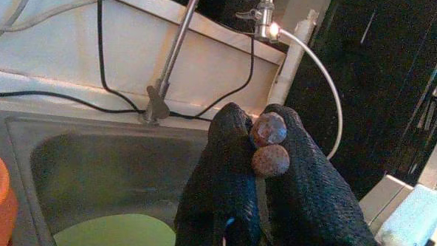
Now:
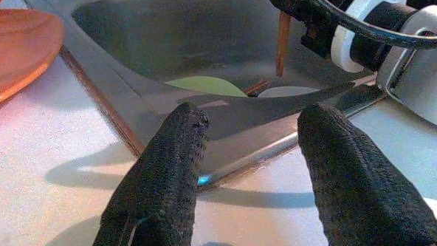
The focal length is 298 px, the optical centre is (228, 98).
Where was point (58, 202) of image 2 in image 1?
out of view
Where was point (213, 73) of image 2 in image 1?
[156, 210]
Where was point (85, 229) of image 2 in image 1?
out of view
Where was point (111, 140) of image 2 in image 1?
out of view
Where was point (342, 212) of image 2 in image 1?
on the gripper
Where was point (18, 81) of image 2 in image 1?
out of view
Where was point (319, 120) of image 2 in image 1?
on the gripper
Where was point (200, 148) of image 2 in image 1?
on the gripper
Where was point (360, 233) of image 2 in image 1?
on the gripper
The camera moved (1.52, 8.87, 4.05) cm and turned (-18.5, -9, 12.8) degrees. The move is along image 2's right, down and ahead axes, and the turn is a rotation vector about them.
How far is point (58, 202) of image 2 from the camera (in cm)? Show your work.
Match in image 1: out of view, so can't triangulate
Estimated depth ≈ 11.1 cm
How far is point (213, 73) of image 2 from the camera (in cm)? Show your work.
Match in image 1: (156, 210)
Lens distortion: small
With the camera's turn undone = (156, 210) rotated by (18.5, 9, -12.8) degrees = (221, 115)
Parallax in y = 115 - 73 = 42 px
Pixels from centre = 115 - 98 = 17 px
Depth = (focal length * move down - pixels from centre * move ahead) / parallax = (298 * 8.87 - 17 * 4.05) / 42 = (2643.26 - 68.85) / 42 = 2574.41 / 42 = 61.3 cm
